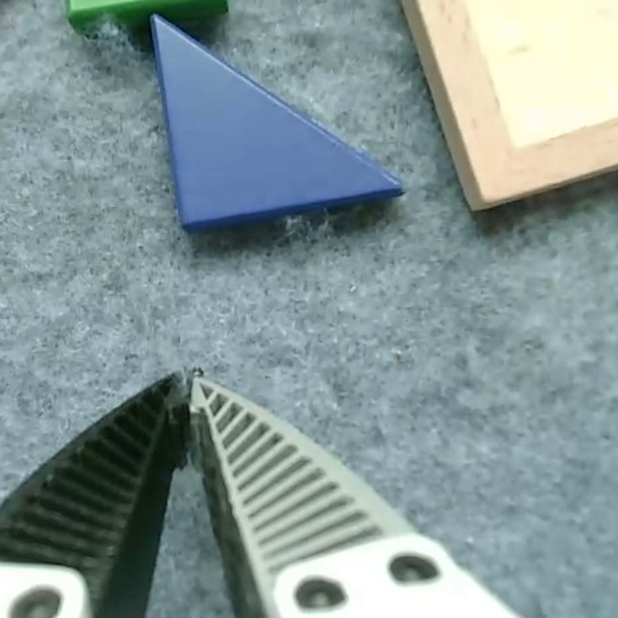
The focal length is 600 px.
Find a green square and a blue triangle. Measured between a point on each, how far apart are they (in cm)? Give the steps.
Green square: at (130, 0), depth: about 13.0 cm
Blue triangle: at (251, 160), depth: about 12.6 cm
Difference in the image plane: about 4.4 cm
Depth difference = 13.0 - 12.6 = 0.4 cm
Distance = sqrt(difference in the image plane^2 + depth difference^2) = sqrt(4.4^2 + 0.4^2) = 4.4 cm
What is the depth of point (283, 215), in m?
0.126
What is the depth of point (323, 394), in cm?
13.2
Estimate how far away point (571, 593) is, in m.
0.125
